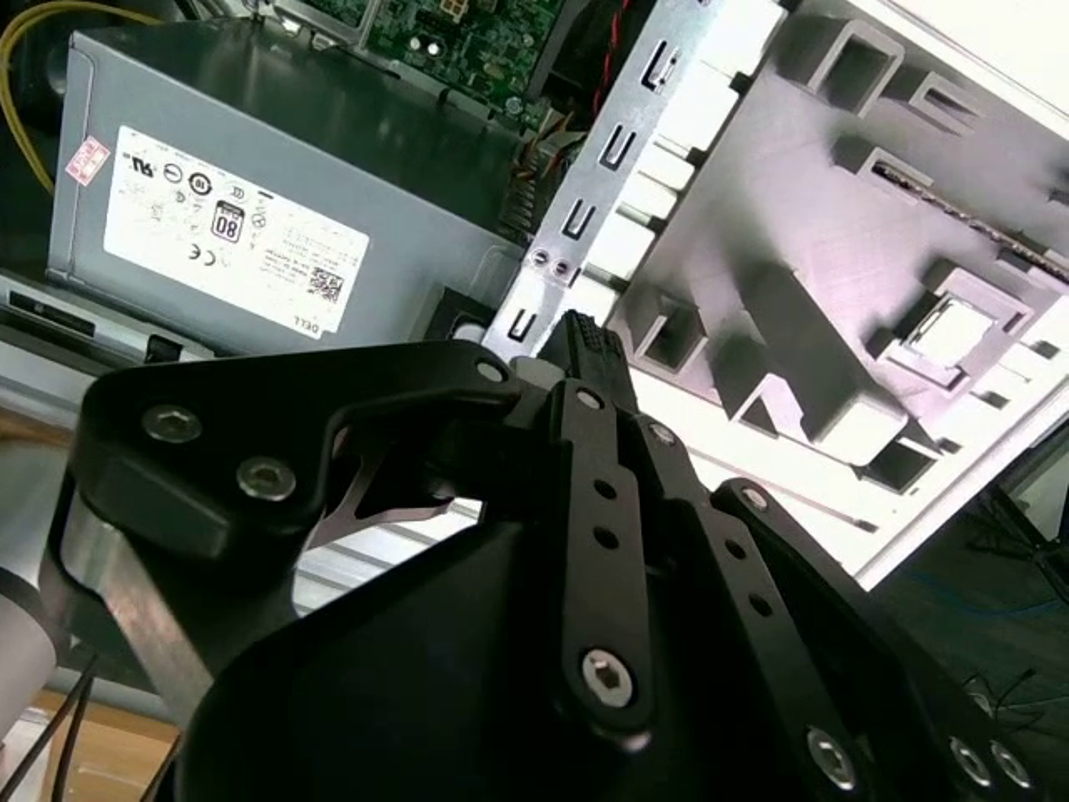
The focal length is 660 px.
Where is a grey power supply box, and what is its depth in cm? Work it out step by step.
Pixel: (264, 196)
Endpoints: (61, 168), (498, 213)
Apparent size = sqrt((498 - 61)^2 + (213 - 168)^2) = 439 px
Physical size: about 13.3 cm
Depth = focal length * physical size / apparent size = 660 * 13.3 / 439 = 20.0 cm
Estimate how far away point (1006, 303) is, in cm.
35.6
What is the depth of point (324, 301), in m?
0.218
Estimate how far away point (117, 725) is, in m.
0.811
